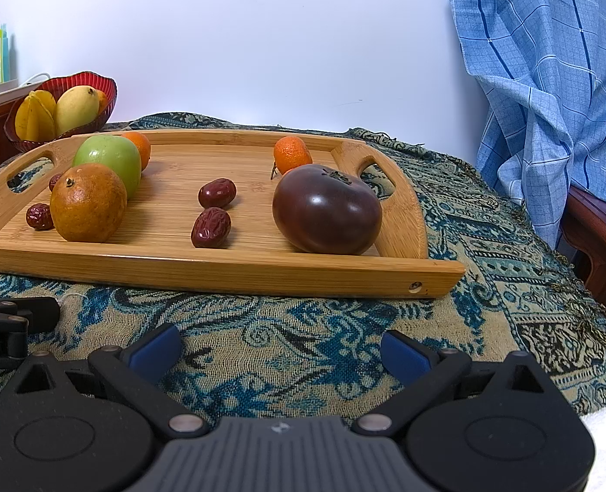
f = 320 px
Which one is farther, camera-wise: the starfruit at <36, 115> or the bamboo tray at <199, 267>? starfruit
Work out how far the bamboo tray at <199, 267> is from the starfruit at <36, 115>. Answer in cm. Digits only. 44.1
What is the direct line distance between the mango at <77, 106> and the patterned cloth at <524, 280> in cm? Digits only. 60.5
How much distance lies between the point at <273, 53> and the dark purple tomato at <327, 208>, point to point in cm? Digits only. 55.7
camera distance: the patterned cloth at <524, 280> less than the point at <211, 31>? Yes
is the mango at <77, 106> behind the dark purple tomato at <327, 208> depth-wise Yes
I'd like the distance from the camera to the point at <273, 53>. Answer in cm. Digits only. 57.8
